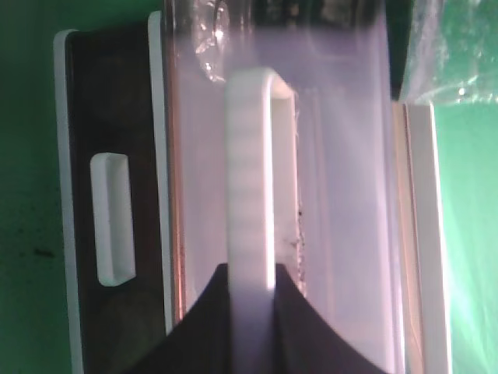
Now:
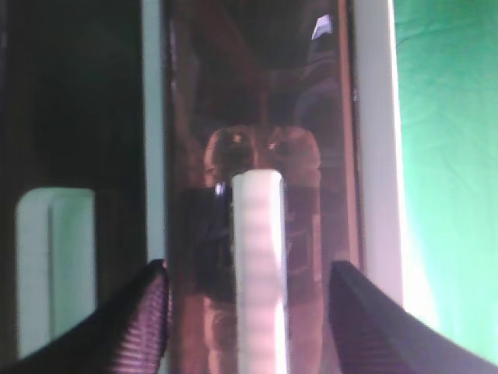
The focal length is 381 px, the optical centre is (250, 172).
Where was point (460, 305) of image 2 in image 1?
[484, 239]
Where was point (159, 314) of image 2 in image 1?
on the gripper
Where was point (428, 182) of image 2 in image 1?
[455, 144]
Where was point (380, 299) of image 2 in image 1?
on the gripper
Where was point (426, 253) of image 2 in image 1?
[456, 199]
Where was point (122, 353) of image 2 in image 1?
on the gripper
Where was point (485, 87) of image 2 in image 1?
out of view
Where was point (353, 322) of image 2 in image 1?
on the gripper
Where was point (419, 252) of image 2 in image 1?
[450, 198]
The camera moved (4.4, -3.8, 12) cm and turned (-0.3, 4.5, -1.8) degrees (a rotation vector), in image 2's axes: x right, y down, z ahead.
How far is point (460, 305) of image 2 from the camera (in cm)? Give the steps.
In image 1: (484, 239)
Lens distortion: small
With the camera's turn undone = (484, 239) rotated by (0.3, -4.5, 1.8) degrees = (442, 241)
Disparity in y = 241 − 305 = -64 px
Pixels from centre = 241 − 172 = 69 px
Depth = (focal length × move down − pixels from centre × move ahead) ÷ disparity = (381 × (-3.8) − 69 × 12) ÷ (-64) = (-1447.8 − 828) ÷ (-64) = -2275.8 ÷ (-64) = 35.6 cm
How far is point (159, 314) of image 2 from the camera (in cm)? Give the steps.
In image 1: it moves with the camera, so can't triangulate
Depth ≈ 10.6 cm
